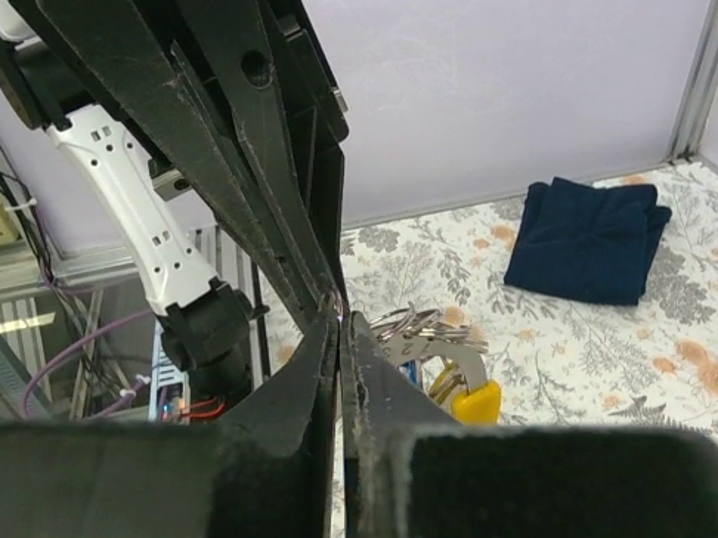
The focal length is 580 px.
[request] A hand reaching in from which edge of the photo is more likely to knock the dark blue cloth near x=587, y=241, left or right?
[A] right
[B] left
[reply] [A]
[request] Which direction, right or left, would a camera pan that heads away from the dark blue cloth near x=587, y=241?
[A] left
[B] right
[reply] [A]
